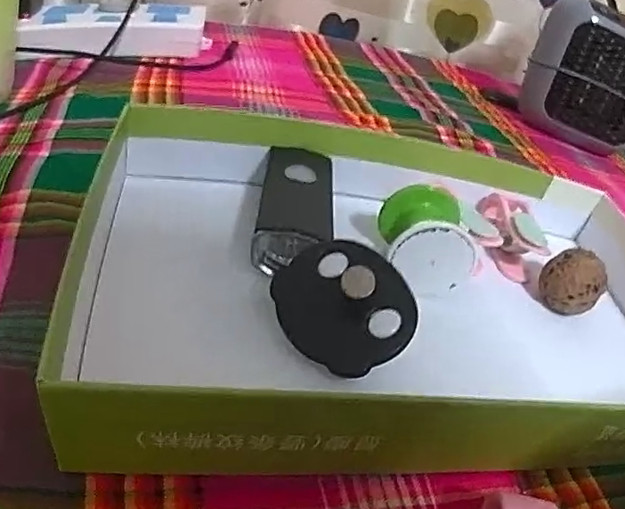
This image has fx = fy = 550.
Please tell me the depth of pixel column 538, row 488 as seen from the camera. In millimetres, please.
147
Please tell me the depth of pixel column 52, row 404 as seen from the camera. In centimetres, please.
10.3
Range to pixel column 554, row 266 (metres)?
0.219
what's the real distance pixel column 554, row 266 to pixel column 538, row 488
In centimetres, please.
10.3
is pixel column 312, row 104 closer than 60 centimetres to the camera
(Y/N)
Y
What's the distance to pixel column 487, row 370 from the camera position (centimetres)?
18.4
